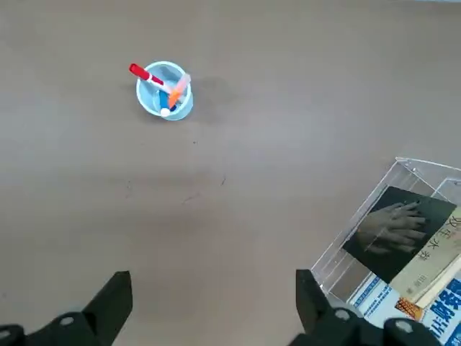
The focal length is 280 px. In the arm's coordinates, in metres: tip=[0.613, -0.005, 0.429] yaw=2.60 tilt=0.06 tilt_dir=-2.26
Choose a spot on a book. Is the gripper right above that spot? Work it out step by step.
Book: pixel (407, 239)
Where the gripper would land: (226, 188)
Offset right in the image ≈ 0.302 m
Offset up in the image ≈ -0.076 m
Image right, in the arm's axes = (cos(yaw), sin(yaw)) = (cos(2.60), sin(2.60)) = (-0.857, 0.516)
Image up, in the arm's axes = (-sin(yaw), cos(yaw)) = (-0.516, -0.857)
Move = offset right · image right + offset up · image up = 0.302 · (-0.857, 0.516) + (-0.076) · (-0.516, -0.857) = (-0.220, 0.221) m
Goal = tip + move = (0.613, -0.005) + (-0.220, 0.221) = (0.393, 0.216) m
Length of the move = √((-0.220)² + 0.221²) = 0.312 m
Lined up (within 0.02 m)? 0.312 ≥ 0.02, so no
